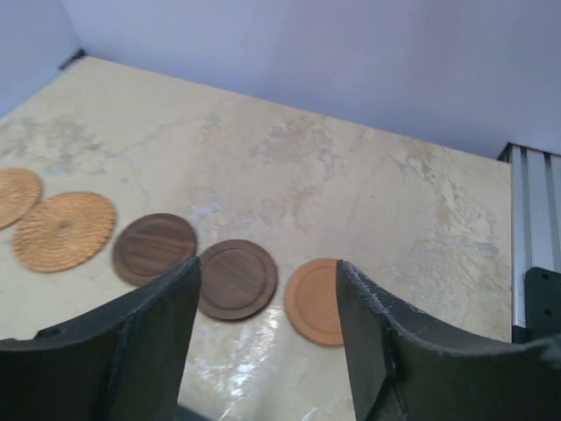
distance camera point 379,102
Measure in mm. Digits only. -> 490
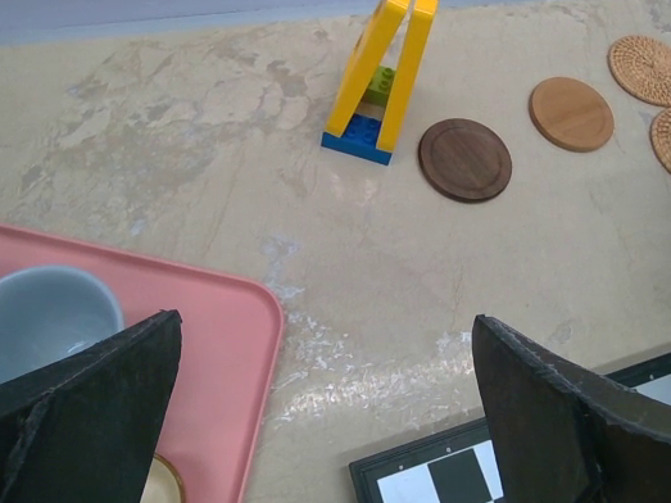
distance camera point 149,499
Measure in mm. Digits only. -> 285
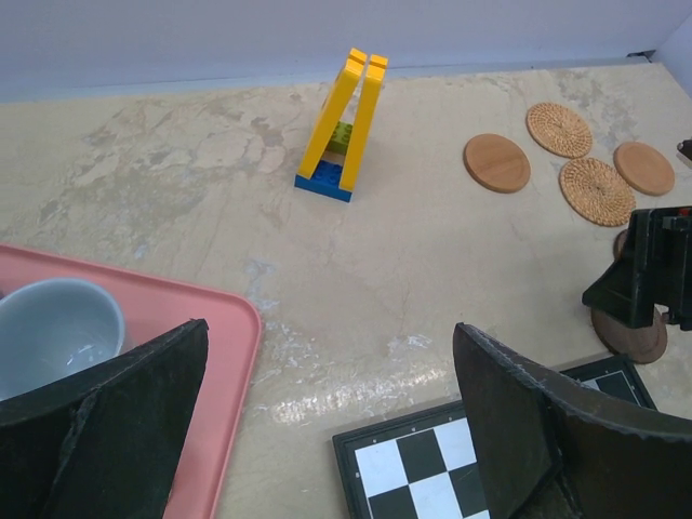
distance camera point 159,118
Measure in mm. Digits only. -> 477
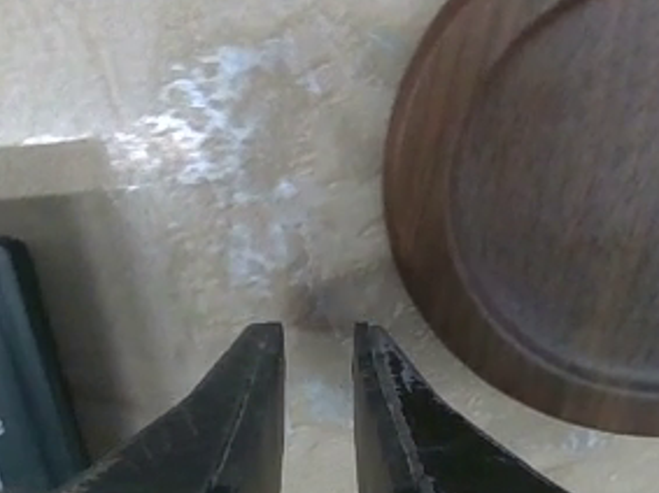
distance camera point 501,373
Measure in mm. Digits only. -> 153
